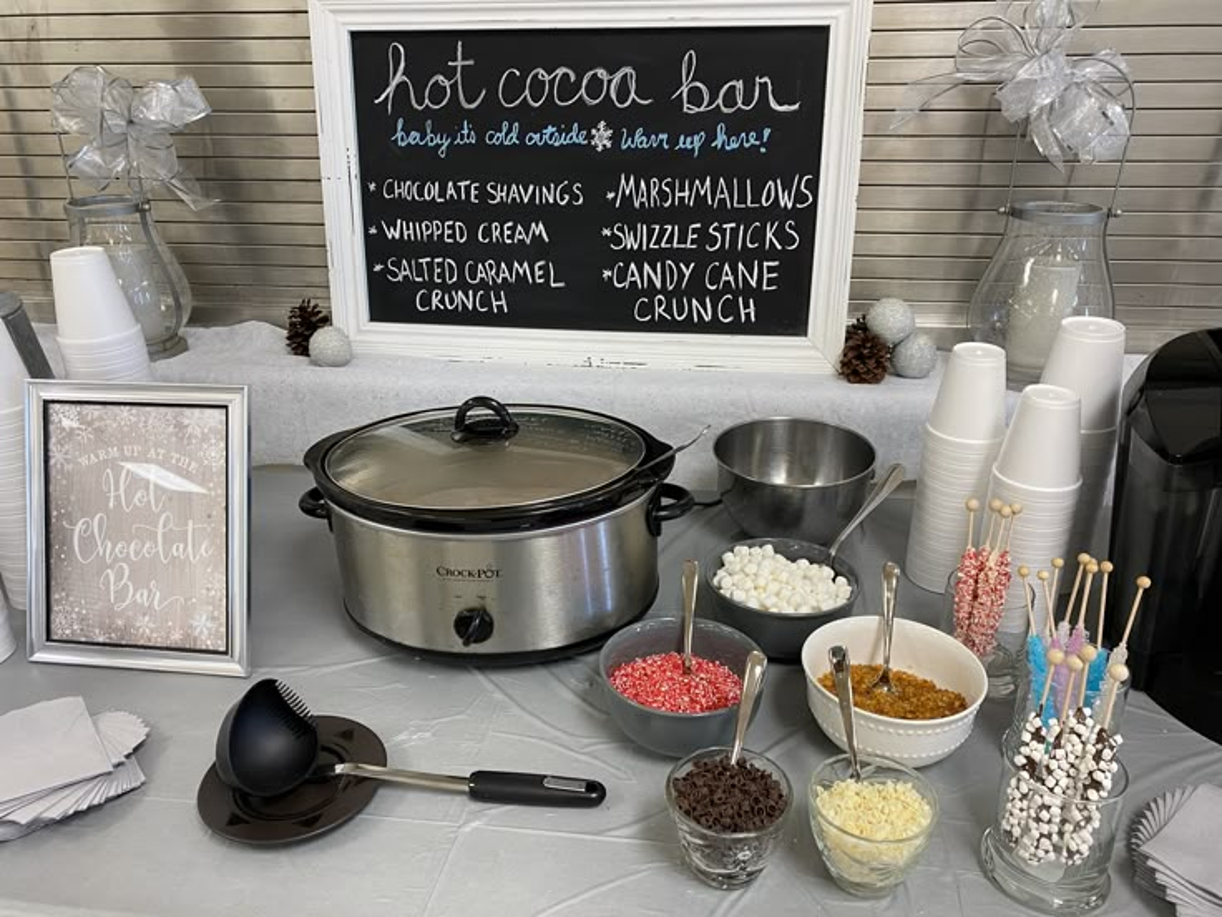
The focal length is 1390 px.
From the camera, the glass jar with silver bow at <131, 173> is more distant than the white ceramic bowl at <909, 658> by 0.5 m.
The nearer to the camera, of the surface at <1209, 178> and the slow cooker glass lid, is the slow cooker glass lid.
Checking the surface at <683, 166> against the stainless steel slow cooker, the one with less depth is the stainless steel slow cooker.
